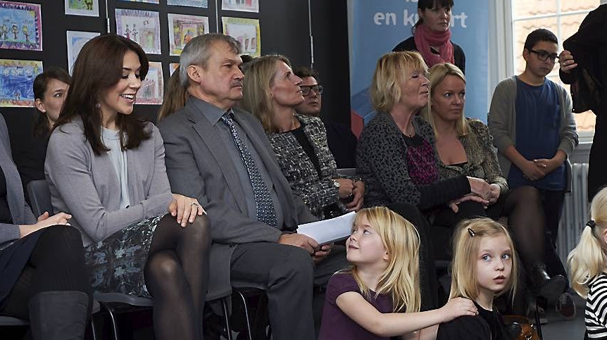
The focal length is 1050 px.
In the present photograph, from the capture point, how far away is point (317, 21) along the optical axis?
693 cm

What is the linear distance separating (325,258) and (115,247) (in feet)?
2.88

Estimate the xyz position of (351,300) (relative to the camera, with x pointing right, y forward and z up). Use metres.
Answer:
(0.13, 2.85, -0.36)

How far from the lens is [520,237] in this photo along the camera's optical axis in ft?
16.5

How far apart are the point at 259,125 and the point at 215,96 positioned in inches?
9.1

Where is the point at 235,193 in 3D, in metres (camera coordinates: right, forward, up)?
(-0.24, 3.69, -0.08)

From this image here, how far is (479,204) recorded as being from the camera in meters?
4.46

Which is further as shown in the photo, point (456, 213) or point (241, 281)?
point (456, 213)

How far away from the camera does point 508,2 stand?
721 cm

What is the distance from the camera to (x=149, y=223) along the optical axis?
325 centimetres

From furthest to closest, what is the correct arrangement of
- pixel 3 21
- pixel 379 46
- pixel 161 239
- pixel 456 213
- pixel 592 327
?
pixel 379 46, pixel 3 21, pixel 456 213, pixel 161 239, pixel 592 327

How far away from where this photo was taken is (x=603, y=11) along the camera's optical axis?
4487mm

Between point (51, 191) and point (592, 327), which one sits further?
point (51, 191)

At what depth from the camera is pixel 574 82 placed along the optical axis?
4609 mm

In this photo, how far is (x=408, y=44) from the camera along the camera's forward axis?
594 centimetres

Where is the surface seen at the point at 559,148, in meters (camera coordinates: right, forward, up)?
(1.43, 5.83, 0.12)

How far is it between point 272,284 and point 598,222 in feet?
3.71

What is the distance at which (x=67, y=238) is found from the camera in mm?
2947

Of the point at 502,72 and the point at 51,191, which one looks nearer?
the point at 51,191

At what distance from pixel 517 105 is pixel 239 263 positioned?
9.39ft

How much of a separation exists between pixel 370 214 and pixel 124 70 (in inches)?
42.8

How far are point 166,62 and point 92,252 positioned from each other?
301 centimetres

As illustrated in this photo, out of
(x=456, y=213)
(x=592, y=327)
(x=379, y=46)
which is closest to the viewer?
(x=592, y=327)
